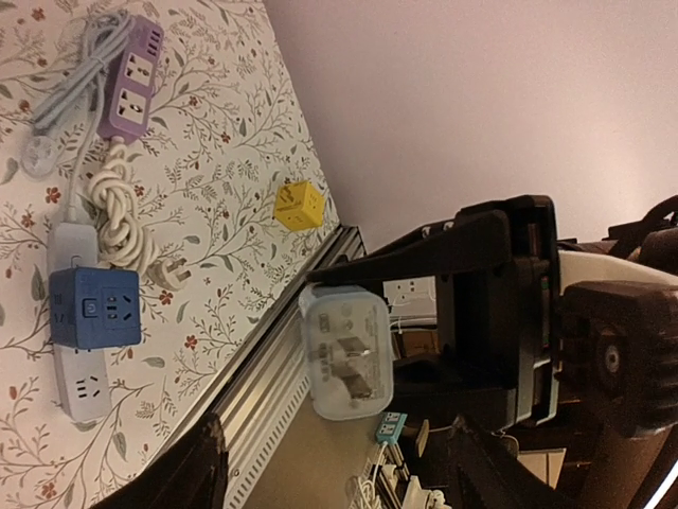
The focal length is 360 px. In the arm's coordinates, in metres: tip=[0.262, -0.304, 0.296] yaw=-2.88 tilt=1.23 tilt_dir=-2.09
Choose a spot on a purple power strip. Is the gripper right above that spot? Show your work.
Purple power strip: pixel (132, 73)
Going straight down, the gripper lands at: (337, 435)
Gap right in the image ~ 0.026 m (as if seen from straight overhead; perspective puts the point's pixel left of the landing spot)
Gap up in the image ~ 0.299 m
Image right, in the arm's axes = (cos(yaw), sin(yaw)) = (cos(-2.88), sin(-2.88)) = (-0.966, -0.259)
Image up, in the arm's axes = (-sin(yaw), cos(yaw)) = (0.259, -0.966)
Move = gap right * image right + gap up * image up = 0.026 * (-0.966, -0.259) + 0.299 * (0.259, -0.966) = (0.052, -0.296) m
Goal = tip + move = (0.262, -0.304) + (0.052, -0.296) = (0.314, -0.600) m
Length of the move = sqrt(0.052**2 + (-0.296)**2) = 0.301 m
Lined up (within 0.02 m)? 0.301 >= 0.02, so no
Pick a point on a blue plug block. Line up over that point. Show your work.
Blue plug block: pixel (95, 313)
Going straight down, the gripper lands at: (337, 435)
Gap right in the image ~ 0.025 m (as if seen from straight overhead; perspective puts the point's pixel left of the landing spot)
Gap up in the image ~ 0.043 m
Image right, in the arm's axes = (cos(yaw), sin(yaw)) = (cos(-2.88), sin(-2.88)) = (-0.966, -0.259)
Image up, in the arm's axes = (-sin(yaw), cos(yaw)) = (0.259, -0.966)
Move = gap right * image right + gap up * image up = 0.025 * (-0.966, -0.259) + 0.043 * (0.259, -0.966) = (-0.013, -0.048) m
Goal = tip + move = (0.262, -0.304) + (-0.013, -0.048) = (0.249, -0.352) m
Length of the move = sqrt((-0.013)**2 + (-0.048)**2) = 0.050 m
Lined up before the move (within 0.02 m)? 0.050 >= 0.02, so no
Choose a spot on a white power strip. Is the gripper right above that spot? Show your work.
White power strip: pixel (71, 243)
Going straight down, the gripper lands at: (337, 435)
Gap right in the image ~ 0.018 m (as if seen from straight overhead; perspective puts the point's pixel left of the landing spot)
Gap up in the image ~ 0.103 m
Image right, in the arm's axes = (cos(yaw), sin(yaw)) = (cos(-2.88), sin(-2.88)) = (-0.966, -0.259)
Image up, in the arm's axes = (-sin(yaw), cos(yaw)) = (0.259, -0.966)
Move = gap right * image right + gap up * image up = 0.018 * (-0.966, -0.259) + 0.103 * (0.259, -0.966) = (0.009, -0.104) m
Goal = tip + move = (0.262, -0.304) + (0.009, -0.104) = (0.271, -0.408) m
Length of the move = sqrt(0.009**2 + (-0.104)**2) = 0.104 m
Lined up (within 0.02 m)? 0.104 >= 0.02, so no
